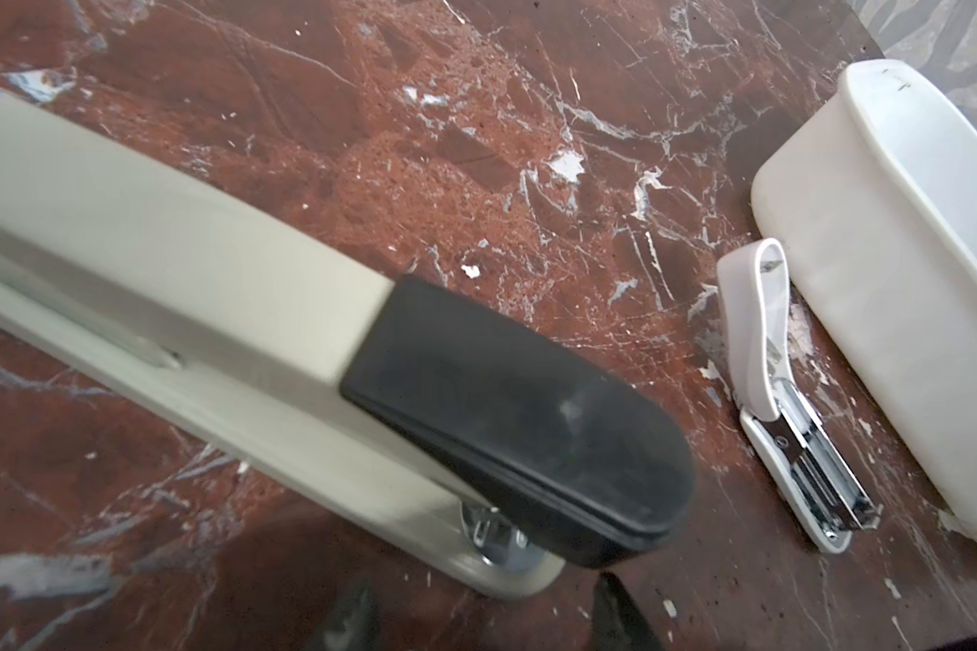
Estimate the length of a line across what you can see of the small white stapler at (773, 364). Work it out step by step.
Actual span ≈ 11.3 cm
Edge pixels: (731, 252), (843, 551)
Span in the image = √((843 - 731)² + (551 - 252)²) = 319 px
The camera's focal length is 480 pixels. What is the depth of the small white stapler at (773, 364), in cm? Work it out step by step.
Depth = focal length · actual span / span in the image = 480 · 11.3 / 319 = 17.0 cm
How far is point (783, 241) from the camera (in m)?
0.241
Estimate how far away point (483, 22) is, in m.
0.225
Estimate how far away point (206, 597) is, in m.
0.098
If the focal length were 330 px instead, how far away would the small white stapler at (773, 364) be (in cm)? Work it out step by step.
Depth = focal length · actual span / span in the image = 330 · 11.3 / 319 = 11.7 cm
